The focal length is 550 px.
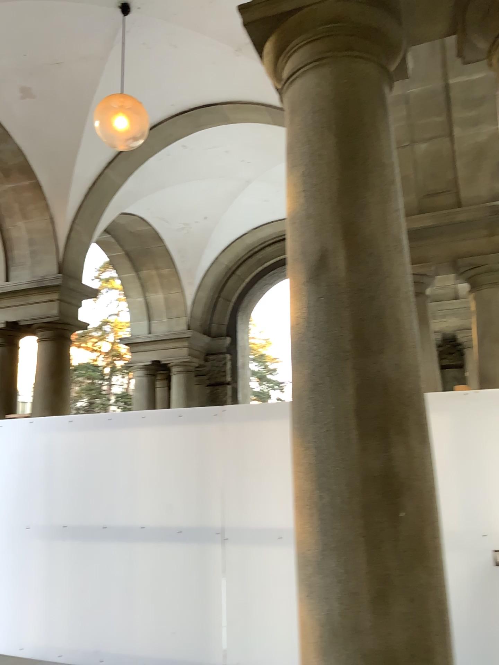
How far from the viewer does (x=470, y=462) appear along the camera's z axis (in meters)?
3.94

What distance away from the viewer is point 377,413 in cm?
147

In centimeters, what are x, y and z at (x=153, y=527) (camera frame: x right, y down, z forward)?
(-80, 171, 467)

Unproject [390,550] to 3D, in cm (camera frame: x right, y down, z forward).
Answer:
(35, 56, 138)

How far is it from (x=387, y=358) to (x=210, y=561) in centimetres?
352

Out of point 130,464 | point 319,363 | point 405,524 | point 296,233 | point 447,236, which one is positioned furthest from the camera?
point 130,464

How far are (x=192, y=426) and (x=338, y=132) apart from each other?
11.4 ft

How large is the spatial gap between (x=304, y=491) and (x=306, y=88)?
4.07 ft

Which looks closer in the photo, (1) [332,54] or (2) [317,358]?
(2) [317,358]

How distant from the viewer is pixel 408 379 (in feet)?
5.00

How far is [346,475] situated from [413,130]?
151 inches

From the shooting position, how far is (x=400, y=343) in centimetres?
154

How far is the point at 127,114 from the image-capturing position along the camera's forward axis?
13.2 ft

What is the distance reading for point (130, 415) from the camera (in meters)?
5.00

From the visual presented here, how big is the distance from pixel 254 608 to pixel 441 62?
4.46 metres

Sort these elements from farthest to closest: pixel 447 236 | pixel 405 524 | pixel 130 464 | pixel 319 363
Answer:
pixel 130 464, pixel 447 236, pixel 319 363, pixel 405 524

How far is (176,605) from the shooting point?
14.6 feet

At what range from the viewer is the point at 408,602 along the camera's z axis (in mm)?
1359

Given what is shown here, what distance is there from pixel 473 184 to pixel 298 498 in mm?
3676

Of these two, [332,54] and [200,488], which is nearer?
[332,54]

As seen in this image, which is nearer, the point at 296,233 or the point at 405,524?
the point at 405,524

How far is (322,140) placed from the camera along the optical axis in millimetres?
1680

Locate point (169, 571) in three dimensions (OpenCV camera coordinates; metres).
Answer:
(-0.65, 2.03, 4.55)
